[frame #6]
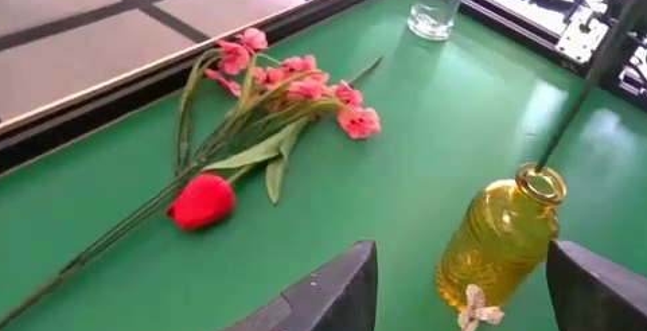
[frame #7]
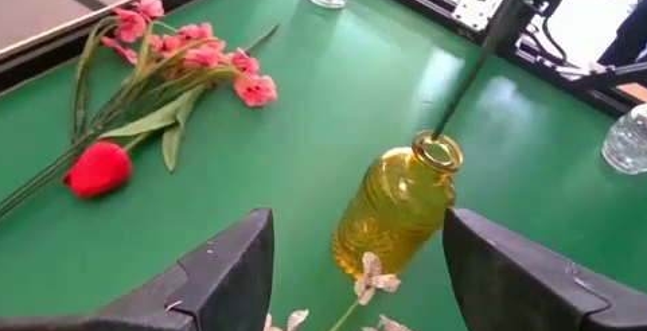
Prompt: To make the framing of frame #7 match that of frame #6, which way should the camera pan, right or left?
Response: Left.

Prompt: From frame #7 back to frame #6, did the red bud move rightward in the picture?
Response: Yes.

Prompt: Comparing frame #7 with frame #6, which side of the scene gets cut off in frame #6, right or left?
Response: Right.

